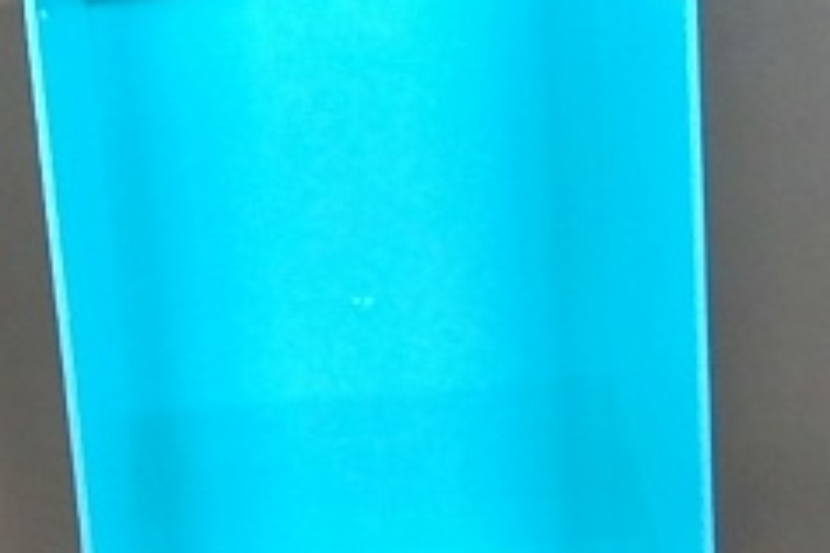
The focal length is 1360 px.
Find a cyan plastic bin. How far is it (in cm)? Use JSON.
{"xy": [372, 148], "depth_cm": 60.5}
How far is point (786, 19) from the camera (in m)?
0.592
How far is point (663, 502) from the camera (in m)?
0.562
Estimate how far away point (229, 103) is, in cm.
60.3
